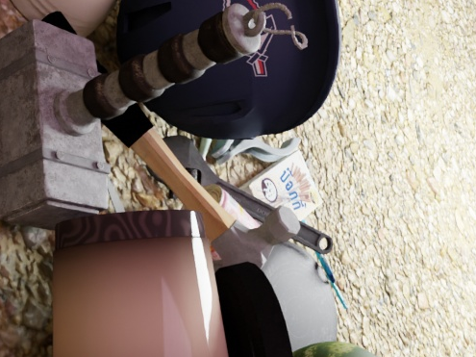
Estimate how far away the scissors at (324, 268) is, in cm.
115.7
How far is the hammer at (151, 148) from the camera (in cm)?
89.4
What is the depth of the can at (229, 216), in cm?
97.7
